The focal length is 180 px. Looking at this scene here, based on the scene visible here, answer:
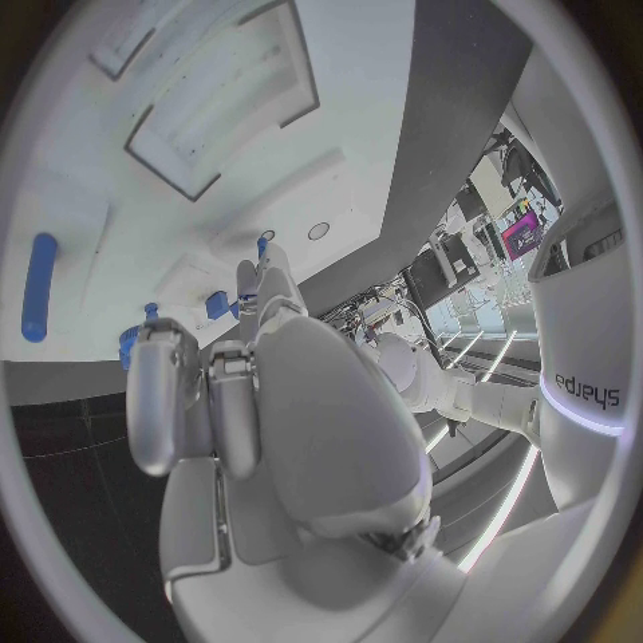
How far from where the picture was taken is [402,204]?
203 mm

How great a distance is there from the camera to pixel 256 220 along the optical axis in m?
0.121

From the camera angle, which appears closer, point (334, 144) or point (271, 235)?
point (334, 144)

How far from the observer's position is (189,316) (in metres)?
0.192

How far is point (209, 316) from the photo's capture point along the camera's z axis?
0.170 m

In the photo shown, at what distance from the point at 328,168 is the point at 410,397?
0.999ft

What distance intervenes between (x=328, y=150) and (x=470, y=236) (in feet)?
11.136

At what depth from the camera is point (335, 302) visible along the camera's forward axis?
1.762ft

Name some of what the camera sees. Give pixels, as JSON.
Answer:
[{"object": "blue peg", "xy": [42, 284]}, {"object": "board", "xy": [202, 81]}]

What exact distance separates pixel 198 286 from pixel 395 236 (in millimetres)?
303

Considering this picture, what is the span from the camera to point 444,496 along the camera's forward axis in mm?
1964

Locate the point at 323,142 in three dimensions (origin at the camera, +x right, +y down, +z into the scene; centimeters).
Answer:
(0.5, -8.8, 9.1)

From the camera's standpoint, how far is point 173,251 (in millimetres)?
103

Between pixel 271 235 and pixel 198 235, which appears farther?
pixel 271 235

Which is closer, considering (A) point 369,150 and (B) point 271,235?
(A) point 369,150

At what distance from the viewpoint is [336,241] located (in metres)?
0.212

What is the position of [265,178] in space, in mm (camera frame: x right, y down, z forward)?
(-31, -70, 96)

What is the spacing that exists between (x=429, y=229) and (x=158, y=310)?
0.470 m
